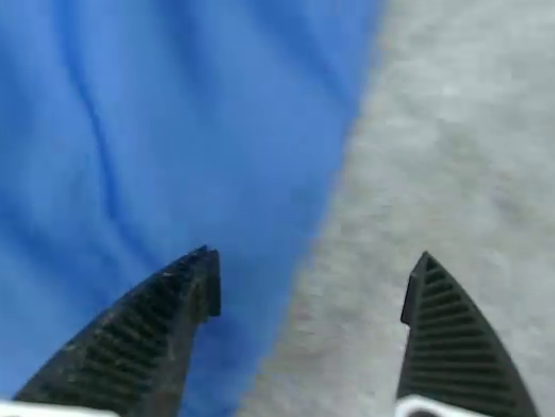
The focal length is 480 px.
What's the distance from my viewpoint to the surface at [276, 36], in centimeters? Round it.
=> around 14 cm
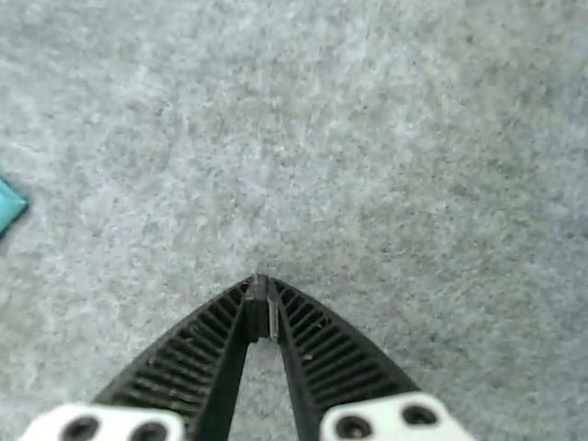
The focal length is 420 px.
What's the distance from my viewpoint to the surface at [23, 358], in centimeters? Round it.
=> around 12 cm
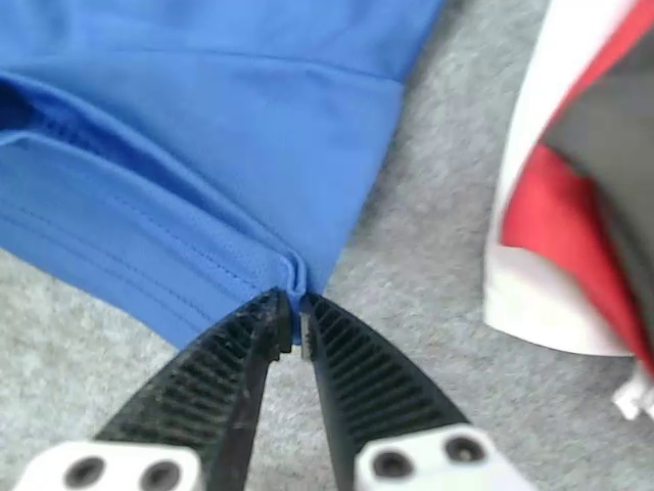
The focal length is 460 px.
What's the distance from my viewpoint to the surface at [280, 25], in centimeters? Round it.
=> around 14 cm
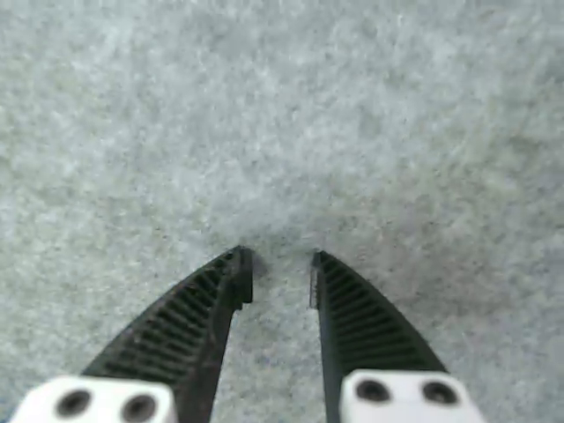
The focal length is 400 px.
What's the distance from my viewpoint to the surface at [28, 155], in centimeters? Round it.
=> around 12 cm
